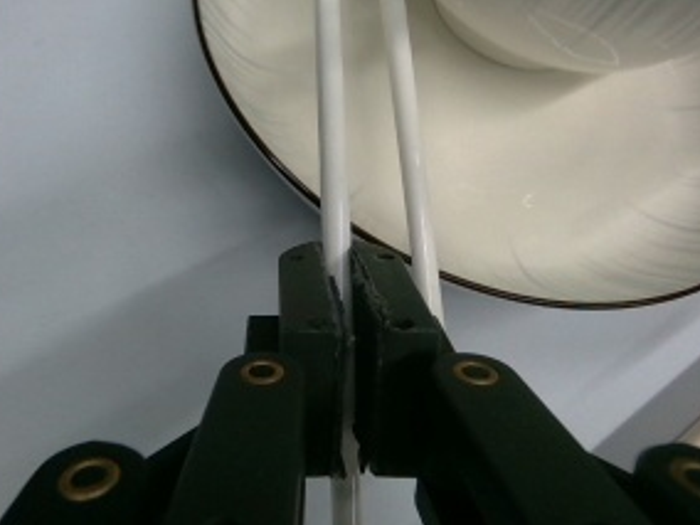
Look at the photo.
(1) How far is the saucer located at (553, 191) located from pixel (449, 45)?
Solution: Just about 58 millimeters.
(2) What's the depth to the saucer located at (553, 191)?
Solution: 167 millimeters, roughly.
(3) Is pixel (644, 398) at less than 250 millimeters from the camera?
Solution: yes
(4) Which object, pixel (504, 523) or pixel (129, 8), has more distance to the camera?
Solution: Pixel (129, 8) is further away.
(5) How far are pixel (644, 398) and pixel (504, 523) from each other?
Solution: It's about 123 millimeters.
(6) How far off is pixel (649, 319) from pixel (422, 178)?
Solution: I'd say 100 millimeters.
